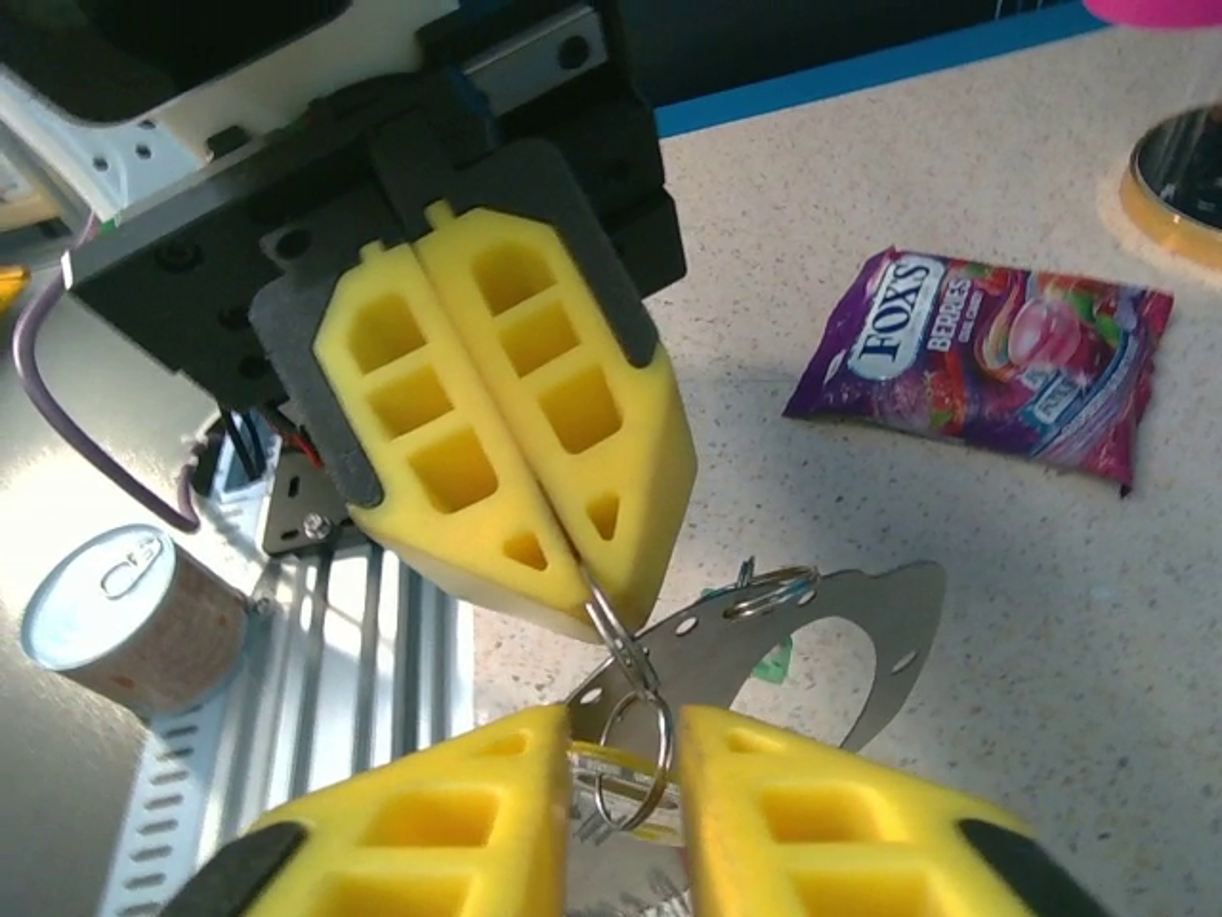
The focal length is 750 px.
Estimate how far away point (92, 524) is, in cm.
46.7
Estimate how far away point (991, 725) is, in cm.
29.6
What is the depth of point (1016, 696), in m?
0.30
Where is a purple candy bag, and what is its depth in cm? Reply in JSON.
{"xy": [1016, 362], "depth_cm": 36.5}
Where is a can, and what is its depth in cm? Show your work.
Pixel: (128, 616)
Edges: (58, 564), (214, 688)
Span in pixels = √((214 − 58)² + (688 − 564)²) = 199 px
Physical span ≈ 9.3 cm
Depth = focal length × physical span / span in pixels = 750 × 9.3 / 199 = 35.1 cm
